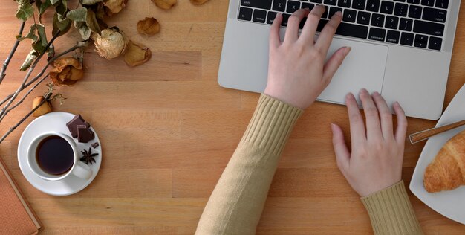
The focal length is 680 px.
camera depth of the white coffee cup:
88.7 cm
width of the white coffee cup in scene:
6.4 cm
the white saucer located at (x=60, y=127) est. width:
11.5 cm
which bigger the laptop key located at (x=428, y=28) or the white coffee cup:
The white coffee cup
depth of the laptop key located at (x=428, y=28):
92.0 cm
